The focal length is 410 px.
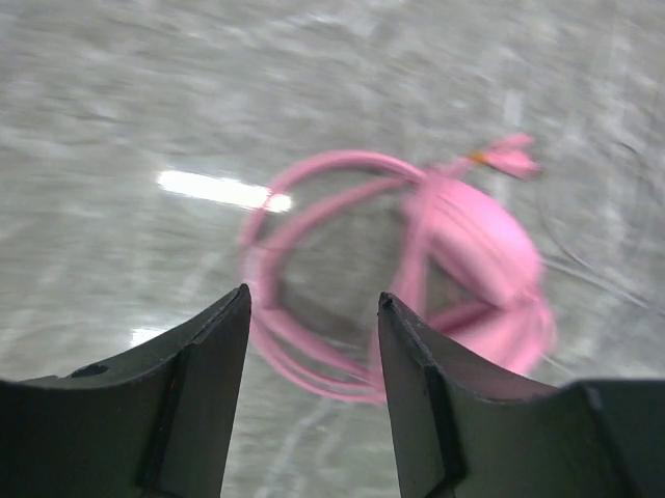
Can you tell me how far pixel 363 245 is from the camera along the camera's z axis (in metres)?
0.34

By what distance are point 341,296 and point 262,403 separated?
11.0 cm

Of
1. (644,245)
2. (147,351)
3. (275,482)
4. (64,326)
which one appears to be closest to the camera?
(147,351)

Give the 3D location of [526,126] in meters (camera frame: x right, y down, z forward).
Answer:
(0.170, -0.110, 0.352)

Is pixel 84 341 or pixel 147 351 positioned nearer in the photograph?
pixel 147 351

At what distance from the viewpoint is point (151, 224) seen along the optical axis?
1.032ft

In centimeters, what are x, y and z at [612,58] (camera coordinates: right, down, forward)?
(25.1, -17.3, 35.9)

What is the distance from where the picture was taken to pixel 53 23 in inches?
11.62

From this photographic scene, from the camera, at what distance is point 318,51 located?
32.3 cm

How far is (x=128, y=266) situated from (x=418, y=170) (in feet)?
0.81

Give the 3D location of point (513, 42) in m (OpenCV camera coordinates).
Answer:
(0.157, -0.180, 0.345)

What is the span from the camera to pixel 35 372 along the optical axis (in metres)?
0.31

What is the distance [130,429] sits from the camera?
0.205 feet

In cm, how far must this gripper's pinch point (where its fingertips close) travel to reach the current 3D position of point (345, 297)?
19.3

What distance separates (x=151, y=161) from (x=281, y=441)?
0.25 meters

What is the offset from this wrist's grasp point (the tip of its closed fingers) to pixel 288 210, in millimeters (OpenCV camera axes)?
(-29, -51, 179)

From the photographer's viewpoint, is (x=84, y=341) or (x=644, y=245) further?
(x=644, y=245)

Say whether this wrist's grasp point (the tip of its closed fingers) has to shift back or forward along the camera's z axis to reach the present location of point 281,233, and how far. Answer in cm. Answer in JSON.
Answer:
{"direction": "forward", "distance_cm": 18.0}

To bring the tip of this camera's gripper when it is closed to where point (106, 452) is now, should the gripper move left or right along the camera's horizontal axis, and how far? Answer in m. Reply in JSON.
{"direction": "left", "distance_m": 0.027}

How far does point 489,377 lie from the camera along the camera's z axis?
7.4 centimetres

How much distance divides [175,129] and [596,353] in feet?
1.38

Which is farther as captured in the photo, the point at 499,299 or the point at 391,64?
the point at 391,64

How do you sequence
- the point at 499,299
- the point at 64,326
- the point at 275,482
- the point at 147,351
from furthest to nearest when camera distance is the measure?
the point at 275,482
the point at 64,326
the point at 499,299
the point at 147,351

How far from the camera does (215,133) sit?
31.6cm

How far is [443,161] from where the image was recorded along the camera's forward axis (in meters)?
0.34

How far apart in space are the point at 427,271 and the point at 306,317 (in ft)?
0.36

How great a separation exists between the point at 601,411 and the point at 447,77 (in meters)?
0.35
